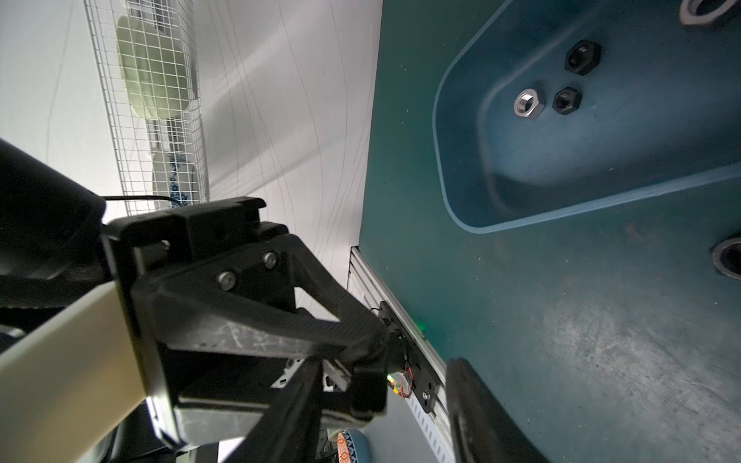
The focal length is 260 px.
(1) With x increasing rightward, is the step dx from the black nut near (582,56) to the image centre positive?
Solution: No.
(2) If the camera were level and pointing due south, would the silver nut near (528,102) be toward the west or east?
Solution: West.
